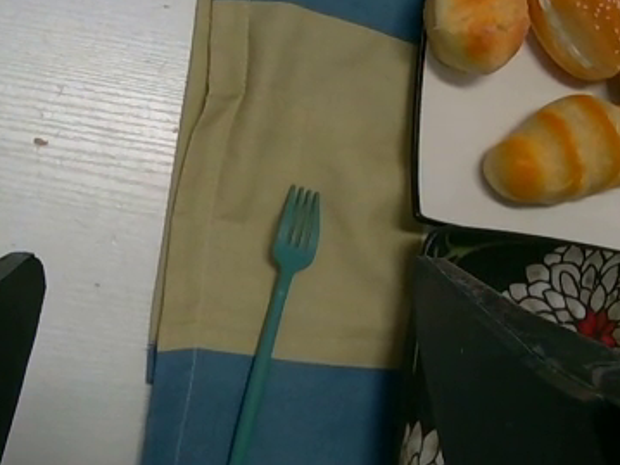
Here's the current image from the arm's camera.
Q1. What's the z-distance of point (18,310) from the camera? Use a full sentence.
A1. The range from the camera to point (18,310) is 0.134 m.

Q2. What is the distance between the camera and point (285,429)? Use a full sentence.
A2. Seen from the camera, point (285,429) lies at a depth of 0.376 m.

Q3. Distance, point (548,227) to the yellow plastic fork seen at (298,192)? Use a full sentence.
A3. No yellow plastic fork in view, so I can't say.

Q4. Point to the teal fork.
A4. (263,355)

